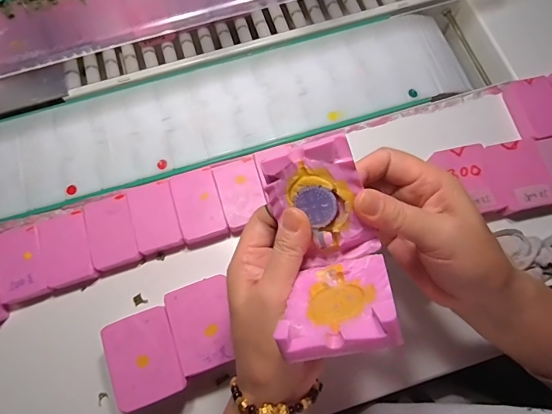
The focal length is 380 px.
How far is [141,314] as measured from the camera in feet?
1.06

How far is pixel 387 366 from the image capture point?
1.138ft

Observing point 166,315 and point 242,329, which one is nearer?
point 242,329

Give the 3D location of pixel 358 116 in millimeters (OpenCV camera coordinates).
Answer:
(92, -100, 420)

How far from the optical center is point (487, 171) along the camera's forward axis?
0.38m

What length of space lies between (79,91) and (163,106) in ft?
0.35

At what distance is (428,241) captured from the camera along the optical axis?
226 millimetres

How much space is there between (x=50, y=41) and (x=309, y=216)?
384mm

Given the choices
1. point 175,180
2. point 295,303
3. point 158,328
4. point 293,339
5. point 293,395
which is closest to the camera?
point 293,339

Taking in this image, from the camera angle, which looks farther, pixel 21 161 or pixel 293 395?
pixel 21 161

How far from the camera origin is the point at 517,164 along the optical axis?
1.266 ft

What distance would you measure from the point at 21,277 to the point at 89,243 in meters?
0.07

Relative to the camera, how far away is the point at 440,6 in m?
0.48

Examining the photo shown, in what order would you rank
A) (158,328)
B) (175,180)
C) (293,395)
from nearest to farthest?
1. (293,395)
2. (158,328)
3. (175,180)

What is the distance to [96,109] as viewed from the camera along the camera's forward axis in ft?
1.36

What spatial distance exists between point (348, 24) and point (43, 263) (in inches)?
16.82

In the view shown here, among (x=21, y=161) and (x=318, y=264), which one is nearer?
(x=318, y=264)

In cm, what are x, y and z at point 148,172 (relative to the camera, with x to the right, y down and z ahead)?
(-13.4, -3.7, 39.8)

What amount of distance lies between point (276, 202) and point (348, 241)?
52 mm

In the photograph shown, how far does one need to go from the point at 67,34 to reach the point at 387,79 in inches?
14.56

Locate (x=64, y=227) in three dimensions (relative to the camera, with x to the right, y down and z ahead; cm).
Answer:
(-20.9, 2.0, 37.1)

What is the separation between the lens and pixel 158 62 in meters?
0.45

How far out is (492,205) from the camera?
0.37 meters
